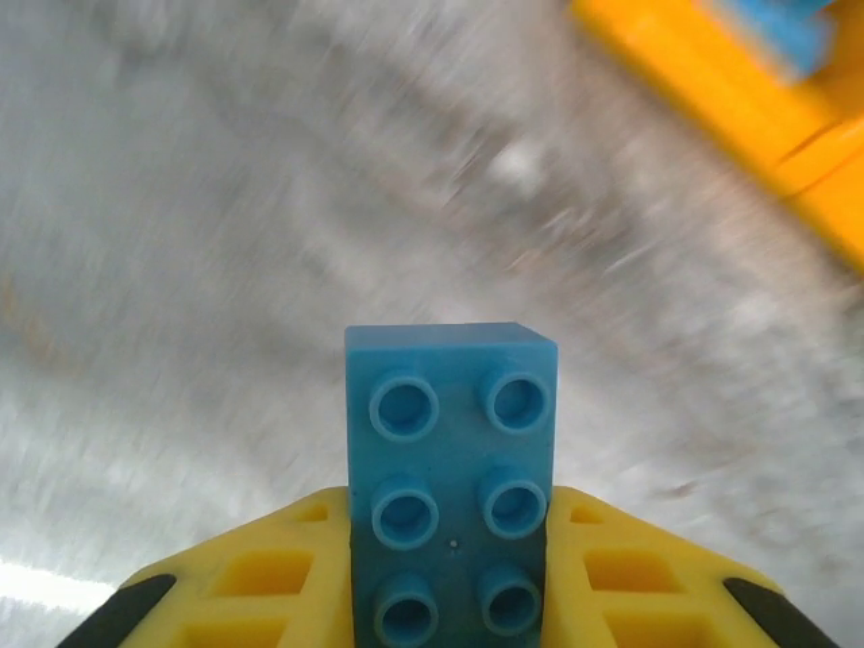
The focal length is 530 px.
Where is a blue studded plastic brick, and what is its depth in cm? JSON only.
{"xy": [451, 404], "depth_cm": 7.5}
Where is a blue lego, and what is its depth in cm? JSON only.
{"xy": [797, 30], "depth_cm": 20.9}
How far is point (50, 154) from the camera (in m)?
0.151
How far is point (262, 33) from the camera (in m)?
0.173
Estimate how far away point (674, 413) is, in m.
0.223
